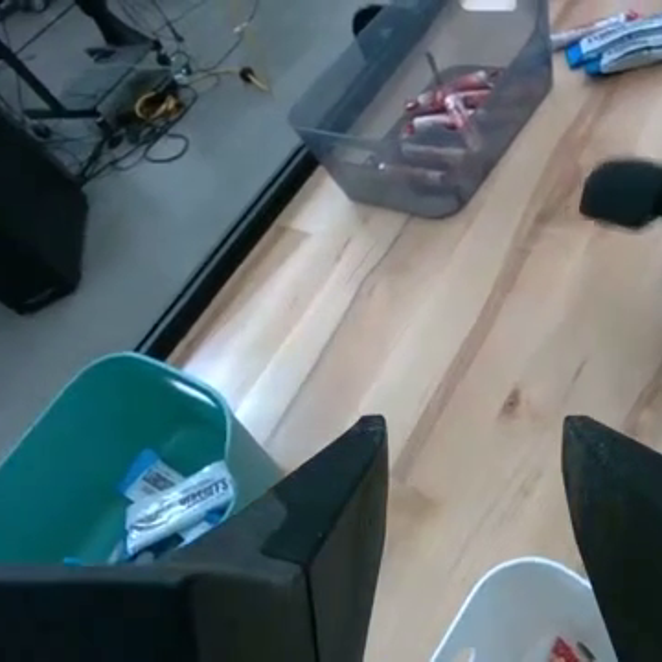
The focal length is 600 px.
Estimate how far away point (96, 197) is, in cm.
256.8
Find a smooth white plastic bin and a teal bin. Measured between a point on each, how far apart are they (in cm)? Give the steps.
Smooth white plastic bin: at (530, 605), depth ≈ 22.1 cm
Teal bin: at (43, 513), depth ≈ 35.9 cm
Difference across the image ≈ 27.1 cm
Depth difference = 35.9 - 22.1 = 13.8 cm
Straight-line distance = √(difference across the image² + depth difference²) = √(27.1² + 13.8²) = 30.4 cm
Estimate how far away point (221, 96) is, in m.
2.703
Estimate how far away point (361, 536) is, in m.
0.081
